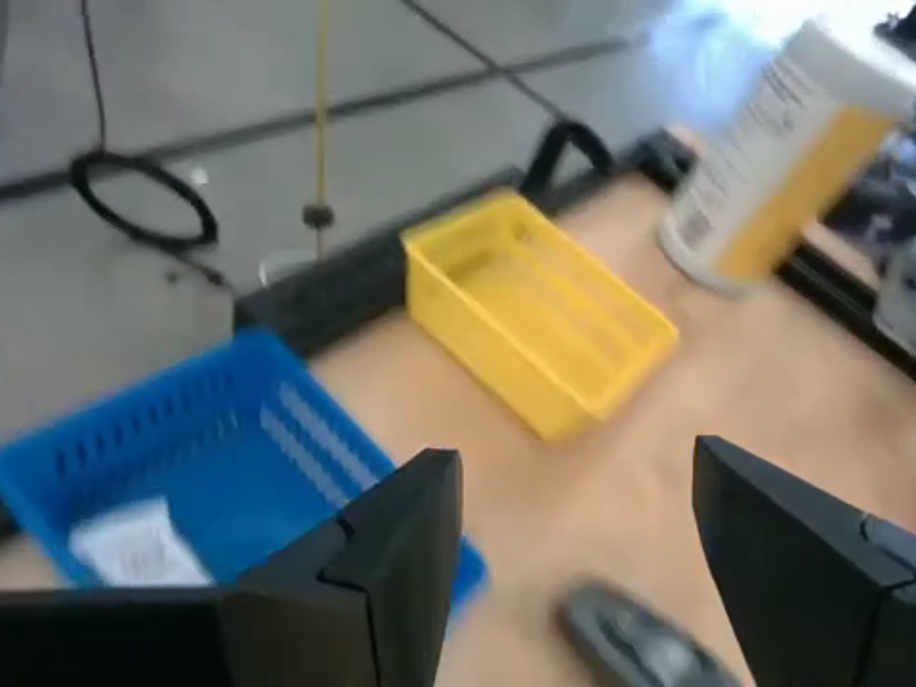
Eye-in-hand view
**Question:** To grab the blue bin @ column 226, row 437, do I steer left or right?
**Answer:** Left

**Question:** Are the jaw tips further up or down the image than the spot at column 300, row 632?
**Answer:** Up

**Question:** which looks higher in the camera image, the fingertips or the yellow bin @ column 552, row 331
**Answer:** The yellow bin @ column 552, row 331

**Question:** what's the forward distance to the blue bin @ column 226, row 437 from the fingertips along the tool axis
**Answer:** 6.7 inches

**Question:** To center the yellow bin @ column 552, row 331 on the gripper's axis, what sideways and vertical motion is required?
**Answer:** Right by 0.6 inches, then down by 3.2 inches

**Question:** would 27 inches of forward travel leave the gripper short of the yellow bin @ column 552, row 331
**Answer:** No

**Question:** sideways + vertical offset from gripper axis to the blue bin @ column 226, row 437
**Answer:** Left by 6.0 inches, then down by 3.4 inches

